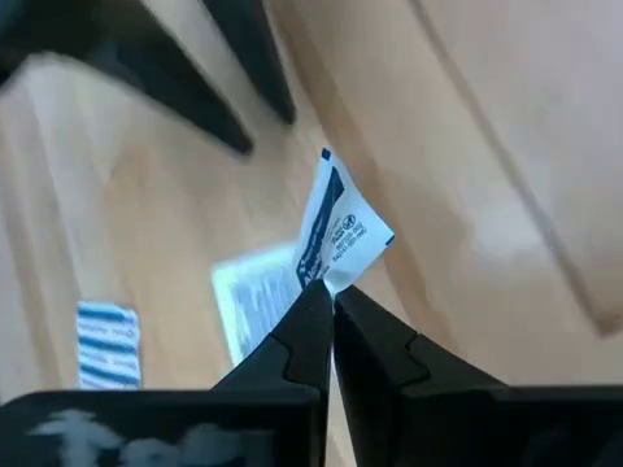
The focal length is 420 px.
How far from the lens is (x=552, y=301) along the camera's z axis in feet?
0.359

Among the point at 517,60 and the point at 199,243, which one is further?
the point at 199,243

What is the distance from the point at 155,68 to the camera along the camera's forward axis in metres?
0.124

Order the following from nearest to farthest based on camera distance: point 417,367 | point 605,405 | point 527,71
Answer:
point 605,405 → point 417,367 → point 527,71

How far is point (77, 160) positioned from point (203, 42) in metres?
0.112

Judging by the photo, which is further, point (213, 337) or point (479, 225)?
point (213, 337)

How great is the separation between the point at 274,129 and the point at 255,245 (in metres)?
0.045

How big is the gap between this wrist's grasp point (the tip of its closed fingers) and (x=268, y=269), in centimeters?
5.7

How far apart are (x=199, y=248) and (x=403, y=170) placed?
9.6cm

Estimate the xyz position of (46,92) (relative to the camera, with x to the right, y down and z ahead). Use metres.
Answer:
(-0.168, -0.089, 0.260)

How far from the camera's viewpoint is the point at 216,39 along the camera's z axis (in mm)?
176

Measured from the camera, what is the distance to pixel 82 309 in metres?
0.236

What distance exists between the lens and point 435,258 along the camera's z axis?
126mm

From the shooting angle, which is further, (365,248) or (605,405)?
(365,248)

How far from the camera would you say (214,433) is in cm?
3.5

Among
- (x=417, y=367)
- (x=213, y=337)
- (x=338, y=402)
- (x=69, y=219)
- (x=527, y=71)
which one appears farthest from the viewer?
(x=69, y=219)

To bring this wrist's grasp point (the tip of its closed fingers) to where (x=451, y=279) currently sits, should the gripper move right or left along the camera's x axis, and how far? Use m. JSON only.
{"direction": "right", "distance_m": 0.033}

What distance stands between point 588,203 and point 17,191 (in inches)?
12.73

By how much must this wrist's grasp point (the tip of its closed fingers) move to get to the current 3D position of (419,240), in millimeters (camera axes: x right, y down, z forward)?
(25, -16, 19)

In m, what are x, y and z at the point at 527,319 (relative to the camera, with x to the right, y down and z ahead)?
(0.057, 0.023, 0.113)

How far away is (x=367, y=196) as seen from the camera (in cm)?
13.8

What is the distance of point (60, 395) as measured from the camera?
35 millimetres

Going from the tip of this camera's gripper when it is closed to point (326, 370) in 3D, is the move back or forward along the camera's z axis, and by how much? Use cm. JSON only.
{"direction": "back", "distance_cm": 4.5}

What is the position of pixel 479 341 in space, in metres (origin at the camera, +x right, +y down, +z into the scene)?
(0.047, 0.030, 0.119)

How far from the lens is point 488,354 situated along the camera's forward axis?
0.387ft

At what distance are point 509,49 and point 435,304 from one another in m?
0.073

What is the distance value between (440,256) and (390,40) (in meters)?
0.069
